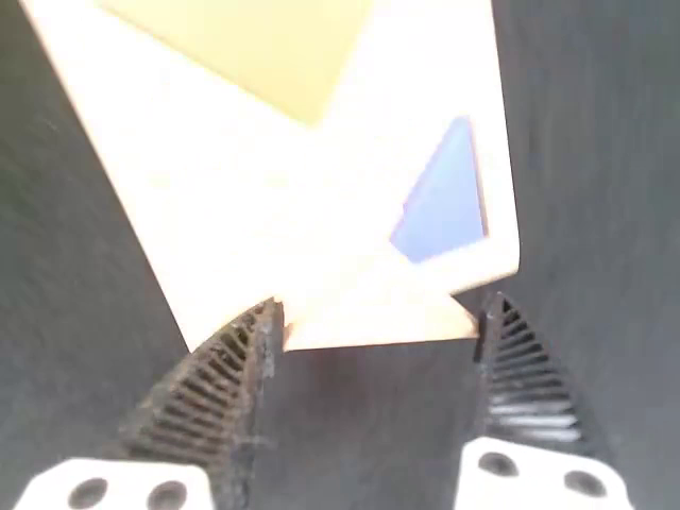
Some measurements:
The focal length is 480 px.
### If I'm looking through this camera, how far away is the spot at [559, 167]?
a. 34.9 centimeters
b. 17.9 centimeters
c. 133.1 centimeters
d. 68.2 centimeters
b.

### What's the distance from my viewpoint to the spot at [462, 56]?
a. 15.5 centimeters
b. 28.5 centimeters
a.

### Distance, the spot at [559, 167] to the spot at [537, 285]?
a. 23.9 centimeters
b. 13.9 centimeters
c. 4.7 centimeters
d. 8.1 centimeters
c.

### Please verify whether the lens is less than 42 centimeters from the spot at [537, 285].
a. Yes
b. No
a.

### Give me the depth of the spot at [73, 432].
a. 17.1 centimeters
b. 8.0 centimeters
a.

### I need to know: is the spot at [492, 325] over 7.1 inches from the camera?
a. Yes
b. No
b.

